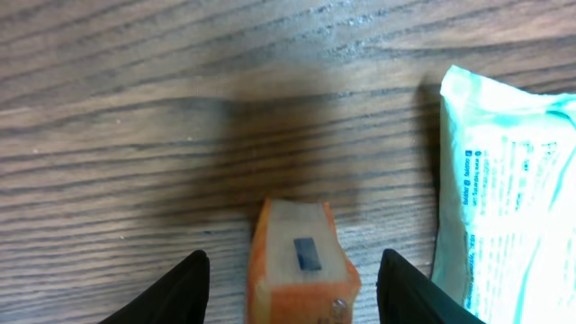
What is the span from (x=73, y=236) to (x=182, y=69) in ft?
0.256

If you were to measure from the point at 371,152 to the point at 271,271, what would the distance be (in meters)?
0.059

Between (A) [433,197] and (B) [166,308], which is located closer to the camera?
(B) [166,308]

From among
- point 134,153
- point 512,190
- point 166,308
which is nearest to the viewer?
point 166,308

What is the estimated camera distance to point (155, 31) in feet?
0.315

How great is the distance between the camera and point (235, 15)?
0.095 meters

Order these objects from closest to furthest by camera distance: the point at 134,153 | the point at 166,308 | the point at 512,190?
the point at 166,308
the point at 512,190
the point at 134,153

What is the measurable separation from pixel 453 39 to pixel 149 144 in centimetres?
11.1

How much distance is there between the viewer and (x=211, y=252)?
11.5 cm

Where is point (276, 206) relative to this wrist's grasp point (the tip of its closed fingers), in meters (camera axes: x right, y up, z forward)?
(-0.003, 0.018, 0.010)

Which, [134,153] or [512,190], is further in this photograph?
[134,153]

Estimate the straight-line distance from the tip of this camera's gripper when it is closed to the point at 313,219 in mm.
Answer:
18

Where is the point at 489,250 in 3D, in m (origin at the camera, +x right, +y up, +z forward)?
(0.062, -0.027, 0.089)

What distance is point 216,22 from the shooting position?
9.6 cm

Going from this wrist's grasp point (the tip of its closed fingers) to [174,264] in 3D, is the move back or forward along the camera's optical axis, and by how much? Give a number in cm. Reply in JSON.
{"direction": "forward", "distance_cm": 2.1}

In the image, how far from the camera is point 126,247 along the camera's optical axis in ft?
0.374

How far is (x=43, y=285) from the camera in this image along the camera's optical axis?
118 mm

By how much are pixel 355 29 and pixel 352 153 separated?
0.138ft

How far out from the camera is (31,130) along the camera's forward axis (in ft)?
0.338

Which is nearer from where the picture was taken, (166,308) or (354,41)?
(166,308)

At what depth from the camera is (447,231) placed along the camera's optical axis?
10.4 centimetres

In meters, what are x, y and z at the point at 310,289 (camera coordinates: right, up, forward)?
(0.005, -0.028, 0.064)

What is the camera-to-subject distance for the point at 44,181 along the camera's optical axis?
108mm

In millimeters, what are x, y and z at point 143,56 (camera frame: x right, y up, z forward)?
(-49, 36, 98)

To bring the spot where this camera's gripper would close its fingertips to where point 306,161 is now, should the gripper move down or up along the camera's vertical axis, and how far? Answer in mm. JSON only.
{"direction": "up", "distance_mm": 34}

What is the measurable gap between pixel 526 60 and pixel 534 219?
0.054 meters

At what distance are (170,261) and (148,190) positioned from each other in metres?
0.030
